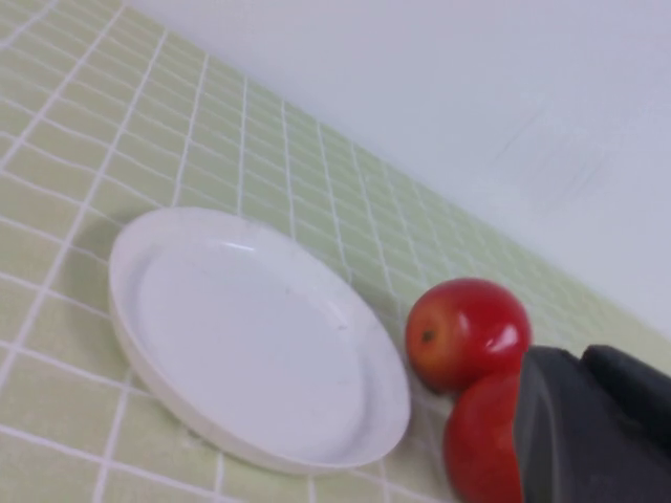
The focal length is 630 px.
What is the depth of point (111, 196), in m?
0.385
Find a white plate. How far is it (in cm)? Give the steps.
Location: (253, 335)
Endpoints: (118, 235), (389, 452)
Apparent span = sqrt((389 - 118)^2 + (452 - 235)^2) = 347 px
Real span ≈ 17.7 cm
Distance = focal length * real span / apparent span = 630 * 17.7 / 347 = 32.1 cm
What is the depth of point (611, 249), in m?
0.861
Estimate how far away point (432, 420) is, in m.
0.404
